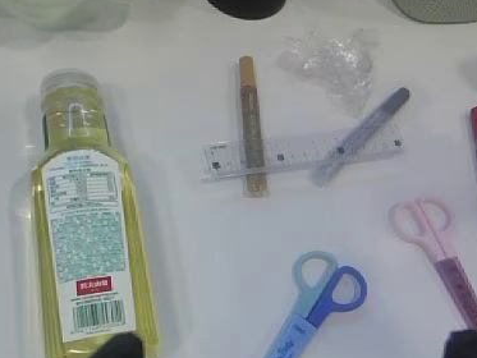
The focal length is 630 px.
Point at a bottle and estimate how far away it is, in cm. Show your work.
Pixel: (95, 283)
Opposite edges: (34, 228), (138, 214)
Size in the image = √((138 - 34)² + (228 - 214)²) = 105 px
Physical size ≈ 5.8 cm
Distance = focal length · physical size / size in the image = 630 · 5.8 / 105 = 34.8 cm
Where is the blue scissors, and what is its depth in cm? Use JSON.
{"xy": [316, 304], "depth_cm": 42.5}
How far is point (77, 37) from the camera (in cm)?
50.2
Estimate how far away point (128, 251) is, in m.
0.357
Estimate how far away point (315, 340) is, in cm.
41.8
